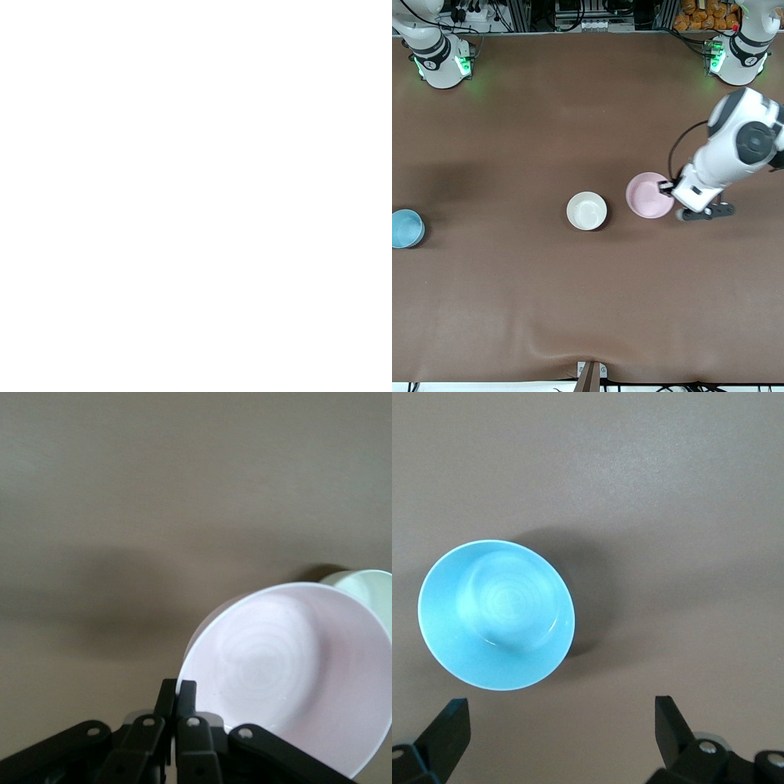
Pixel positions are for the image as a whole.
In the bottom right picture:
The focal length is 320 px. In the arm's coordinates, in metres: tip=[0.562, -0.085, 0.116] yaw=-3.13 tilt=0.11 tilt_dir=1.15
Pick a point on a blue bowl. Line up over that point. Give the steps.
Blue bowl: at (496, 614)
Where the gripper would land: (573, 642)
Offset right in the picture ≈ -0.073 m
Offset up in the picture ≈ 0.009 m
Picture right, in the arm's axes = (cos(yaw), sin(yaw)) = (cos(-3.13), sin(-3.13)) = (-1.000, -0.012)
Picture up, in the arm's axes = (-sin(yaw), cos(yaw)) = (0.012, -1.000)
Move = offset right · picture right + offset up · picture up = -0.073 · (-1.000, -0.012) + 0.009 · (0.012, -1.000) = (0.073, -0.008) m
Target = tip + move = (0.562, -0.085) + (0.073, -0.008) = (0.635, -0.093) m
Distance to move = √(0.073² + (-0.008)²) = 0.073 m
Already lined up (within 0.02 m)? 0.073 ≥ 0.02, so no
